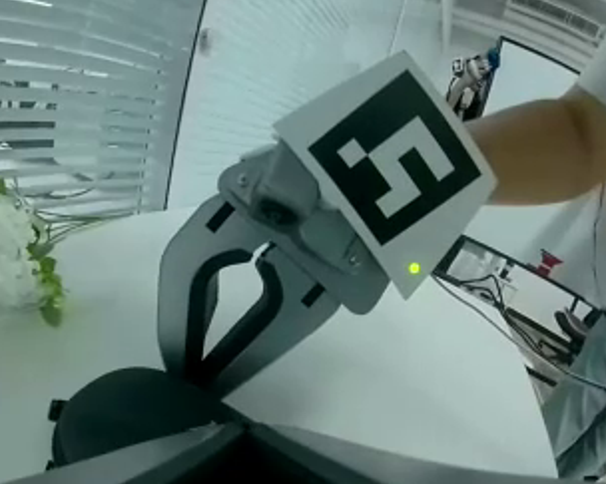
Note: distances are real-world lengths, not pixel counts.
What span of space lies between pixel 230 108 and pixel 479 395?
55.6 centimetres

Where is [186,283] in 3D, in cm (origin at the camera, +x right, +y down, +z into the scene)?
(-5.9, 2.1, 14.4)

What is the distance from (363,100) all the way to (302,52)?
64.0cm

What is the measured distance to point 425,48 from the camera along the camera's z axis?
78.94 inches

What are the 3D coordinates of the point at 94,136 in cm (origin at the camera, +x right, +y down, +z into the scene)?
(-24.9, -14.0, 31.2)

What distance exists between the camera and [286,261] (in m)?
0.151

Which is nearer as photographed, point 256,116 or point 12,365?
point 12,365

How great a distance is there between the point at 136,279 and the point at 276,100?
51.8cm

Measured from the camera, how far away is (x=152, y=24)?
31.7 cm

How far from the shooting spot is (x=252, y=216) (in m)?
0.142

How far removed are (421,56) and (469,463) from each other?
7.981ft

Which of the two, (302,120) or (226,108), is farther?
(226,108)

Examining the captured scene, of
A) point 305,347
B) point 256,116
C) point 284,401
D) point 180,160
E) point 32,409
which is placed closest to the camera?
point 32,409

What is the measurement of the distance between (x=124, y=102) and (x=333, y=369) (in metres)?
0.397

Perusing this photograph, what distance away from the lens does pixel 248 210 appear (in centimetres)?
14.3

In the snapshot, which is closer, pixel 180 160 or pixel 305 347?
pixel 305 347

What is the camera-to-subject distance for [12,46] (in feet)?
0.610

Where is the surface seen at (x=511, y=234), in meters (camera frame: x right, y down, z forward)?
(1.037, -0.062, 1.401)

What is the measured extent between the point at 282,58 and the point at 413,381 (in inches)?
24.37

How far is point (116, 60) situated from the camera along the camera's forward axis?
29.8cm

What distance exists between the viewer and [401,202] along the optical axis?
135 mm

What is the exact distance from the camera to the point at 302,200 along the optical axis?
13.4cm

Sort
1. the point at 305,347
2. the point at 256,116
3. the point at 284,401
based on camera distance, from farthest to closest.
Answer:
the point at 256,116
the point at 305,347
the point at 284,401
